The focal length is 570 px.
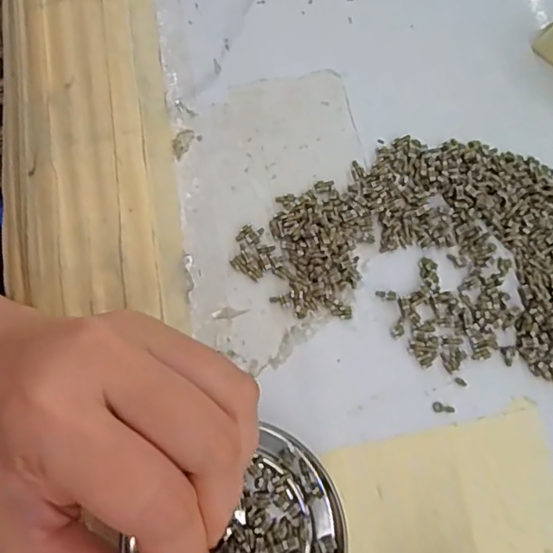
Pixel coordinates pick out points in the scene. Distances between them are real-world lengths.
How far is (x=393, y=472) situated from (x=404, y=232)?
96 mm

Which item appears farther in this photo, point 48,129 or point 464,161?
point 464,161

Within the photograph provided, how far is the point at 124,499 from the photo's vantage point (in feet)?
0.48

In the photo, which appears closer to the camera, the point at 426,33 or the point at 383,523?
the point at 383,523

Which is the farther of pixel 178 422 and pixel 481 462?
pixel 481 462

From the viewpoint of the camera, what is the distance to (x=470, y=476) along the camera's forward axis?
245 mm

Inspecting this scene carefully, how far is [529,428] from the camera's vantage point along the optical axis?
251mm

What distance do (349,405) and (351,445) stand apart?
0.01 m

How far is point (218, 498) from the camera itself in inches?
6.46

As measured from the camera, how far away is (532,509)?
24.7 centimetres

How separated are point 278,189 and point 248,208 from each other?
0.64 inches

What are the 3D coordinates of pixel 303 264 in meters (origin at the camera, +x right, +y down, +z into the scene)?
(0.011, -0.007, 0.243)

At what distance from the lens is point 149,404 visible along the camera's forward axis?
0.16 m

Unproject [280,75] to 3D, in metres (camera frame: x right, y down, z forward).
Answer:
(0.002, -0.097, 0.262)

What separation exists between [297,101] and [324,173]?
3.8 cm

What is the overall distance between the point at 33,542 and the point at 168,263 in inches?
4.28

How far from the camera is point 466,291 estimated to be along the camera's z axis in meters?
0.26

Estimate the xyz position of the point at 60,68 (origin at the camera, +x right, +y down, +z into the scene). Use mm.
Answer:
(-99, -95, 239)

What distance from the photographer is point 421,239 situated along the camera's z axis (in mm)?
254

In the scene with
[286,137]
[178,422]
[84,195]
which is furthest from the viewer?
[286,137]

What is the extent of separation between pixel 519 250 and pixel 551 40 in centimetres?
10.3

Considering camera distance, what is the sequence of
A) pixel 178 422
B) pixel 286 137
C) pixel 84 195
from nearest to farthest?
pixel 178 422 → pixel 84 195 → pixel 286 137

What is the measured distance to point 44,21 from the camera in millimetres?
244
